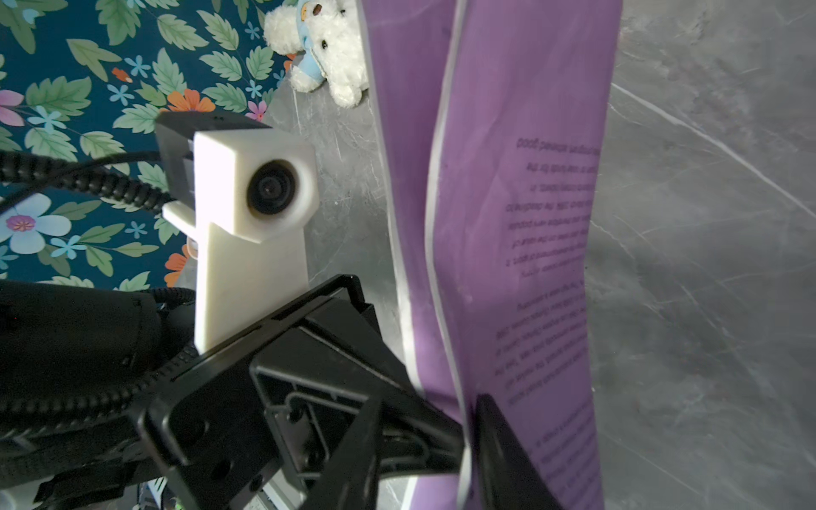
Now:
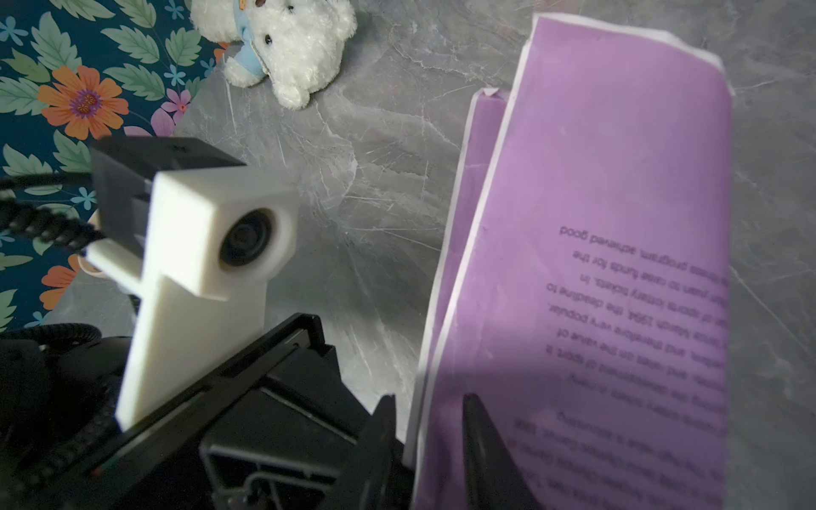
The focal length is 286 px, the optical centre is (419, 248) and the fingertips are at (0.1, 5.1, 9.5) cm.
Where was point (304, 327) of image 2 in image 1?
[344, 285]
